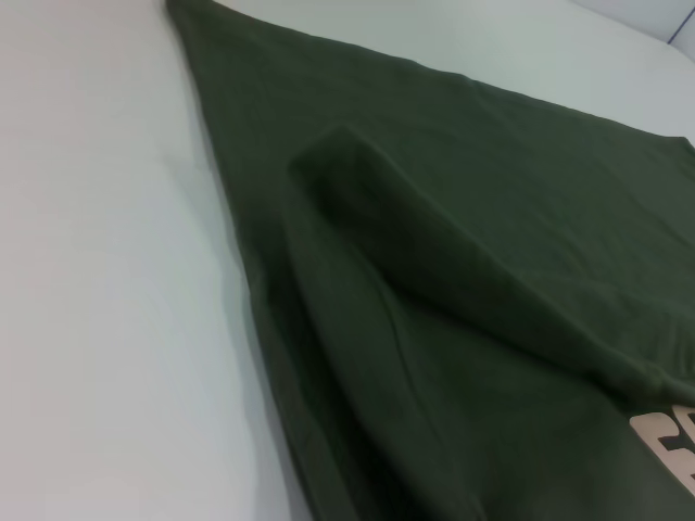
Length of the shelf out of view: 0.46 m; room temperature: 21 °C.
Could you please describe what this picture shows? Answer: A dark green piece of fabric, apparently a garment with pale printing on it, lies partly folded on a smooth white surface.
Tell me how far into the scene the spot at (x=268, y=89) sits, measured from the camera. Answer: 386 mm
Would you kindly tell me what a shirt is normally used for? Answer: A shirt is normally worn to cover the upper body.
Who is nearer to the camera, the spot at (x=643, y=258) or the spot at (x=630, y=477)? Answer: The spot at (x=630, y=477)
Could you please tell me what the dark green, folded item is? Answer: It is a piece of fabric that looks like a shirt.
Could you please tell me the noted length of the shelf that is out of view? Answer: It is 0.46 m.
